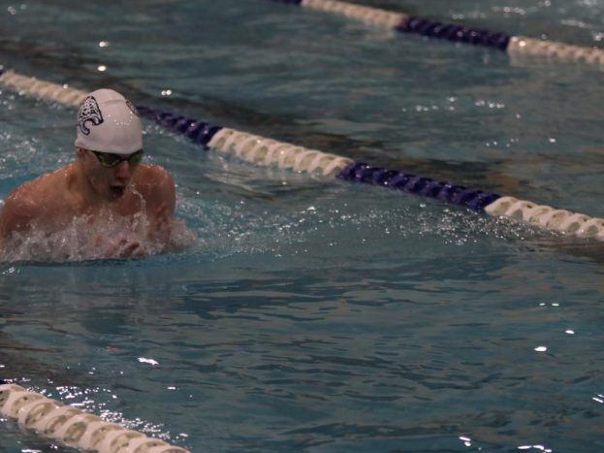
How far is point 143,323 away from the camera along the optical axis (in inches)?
336

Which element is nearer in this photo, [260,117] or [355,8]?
[260,117]

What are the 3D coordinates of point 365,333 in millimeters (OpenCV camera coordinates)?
(159, 269, 8328)

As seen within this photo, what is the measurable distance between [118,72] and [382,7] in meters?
2.88

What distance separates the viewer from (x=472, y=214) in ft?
35.0

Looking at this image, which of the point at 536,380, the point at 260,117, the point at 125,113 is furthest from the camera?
the point at 260,117

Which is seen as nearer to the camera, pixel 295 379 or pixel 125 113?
pixel 295 379

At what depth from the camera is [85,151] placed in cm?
948

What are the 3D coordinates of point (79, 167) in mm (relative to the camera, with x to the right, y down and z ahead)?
(-656, -174, 9718)

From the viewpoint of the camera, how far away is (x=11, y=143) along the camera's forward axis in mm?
12506

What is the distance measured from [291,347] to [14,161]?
406 centimetres

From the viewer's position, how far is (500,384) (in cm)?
757

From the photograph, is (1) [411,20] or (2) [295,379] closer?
(2) [295,379]

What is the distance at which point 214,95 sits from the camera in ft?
46.2

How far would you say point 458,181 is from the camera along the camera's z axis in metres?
11.5

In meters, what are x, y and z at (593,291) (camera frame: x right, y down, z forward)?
(0.80, 0.18, 9.03)

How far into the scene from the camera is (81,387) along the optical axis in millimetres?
7523

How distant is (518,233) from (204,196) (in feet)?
4.78

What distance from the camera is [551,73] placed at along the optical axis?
14.6m

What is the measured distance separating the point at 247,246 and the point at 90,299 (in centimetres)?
115

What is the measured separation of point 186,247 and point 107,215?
1.08 ft

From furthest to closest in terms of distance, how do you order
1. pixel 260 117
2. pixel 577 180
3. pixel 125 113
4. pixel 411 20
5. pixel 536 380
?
pixel 411 20 → pixel 260 117 → pixel 577 180 → pixel 125 113 → pixel 536 380

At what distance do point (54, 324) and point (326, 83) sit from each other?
5.94 m
